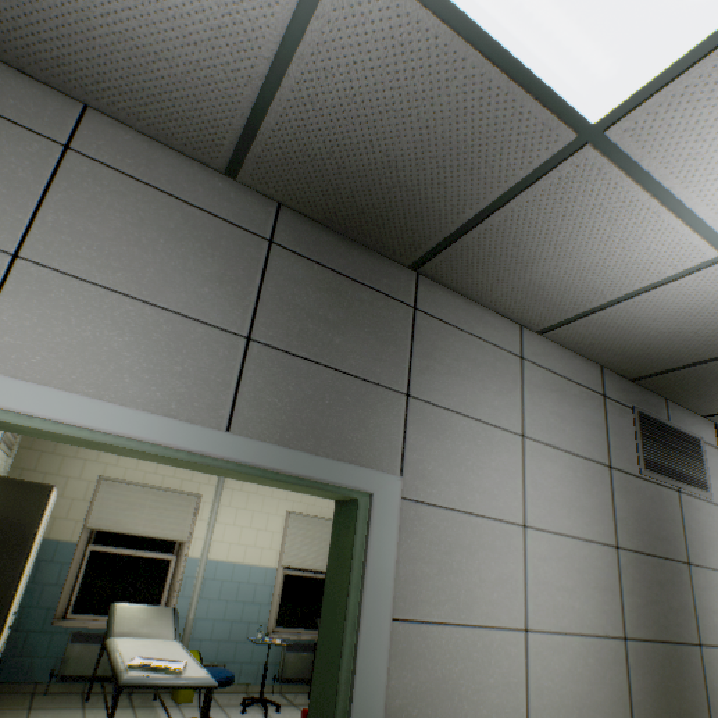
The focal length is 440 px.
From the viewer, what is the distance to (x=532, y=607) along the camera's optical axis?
2.17m

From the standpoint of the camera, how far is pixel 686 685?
2.63 meters

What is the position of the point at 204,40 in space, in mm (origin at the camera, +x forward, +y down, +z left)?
(1475, -1008, 497)

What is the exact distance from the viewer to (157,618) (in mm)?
4986

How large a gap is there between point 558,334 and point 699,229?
0.94 m

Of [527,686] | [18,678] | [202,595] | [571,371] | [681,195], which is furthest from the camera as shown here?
[202,595]

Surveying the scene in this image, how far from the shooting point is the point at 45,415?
1.30 m

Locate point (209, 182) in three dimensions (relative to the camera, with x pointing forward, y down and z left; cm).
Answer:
(192, -74, 64)

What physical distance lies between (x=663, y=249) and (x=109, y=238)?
232 centimetres

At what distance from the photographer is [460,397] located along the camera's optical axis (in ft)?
7.69

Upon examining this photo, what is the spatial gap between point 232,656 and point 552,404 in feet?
18.3

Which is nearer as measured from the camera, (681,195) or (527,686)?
(681,195)

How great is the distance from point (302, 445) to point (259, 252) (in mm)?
856

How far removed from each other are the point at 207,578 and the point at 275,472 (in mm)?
5209

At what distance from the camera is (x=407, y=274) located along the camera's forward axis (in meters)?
2.41

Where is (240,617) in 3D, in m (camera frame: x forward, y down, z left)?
(5.89, 3.63, 1.66)

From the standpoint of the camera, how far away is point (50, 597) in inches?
191

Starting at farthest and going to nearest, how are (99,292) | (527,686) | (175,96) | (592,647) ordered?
(592,647) → (527,686) → (175,96) → (99,292)

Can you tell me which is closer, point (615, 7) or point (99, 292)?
point (615, 7)

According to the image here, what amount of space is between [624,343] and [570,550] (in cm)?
131

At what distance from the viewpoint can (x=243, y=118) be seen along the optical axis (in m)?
1.71

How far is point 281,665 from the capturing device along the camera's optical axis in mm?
5891

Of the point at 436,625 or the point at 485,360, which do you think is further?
the point at 485,360
